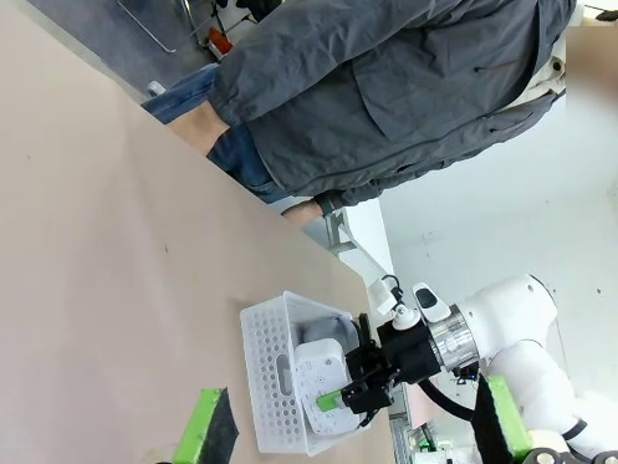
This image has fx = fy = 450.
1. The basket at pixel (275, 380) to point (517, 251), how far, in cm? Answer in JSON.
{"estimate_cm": 350.0}
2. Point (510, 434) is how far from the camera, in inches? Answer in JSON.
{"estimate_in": 3.9}
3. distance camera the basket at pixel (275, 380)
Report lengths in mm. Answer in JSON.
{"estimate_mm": 548}
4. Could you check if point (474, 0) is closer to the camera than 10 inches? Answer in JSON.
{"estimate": false}
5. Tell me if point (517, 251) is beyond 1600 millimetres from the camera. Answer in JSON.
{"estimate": true}
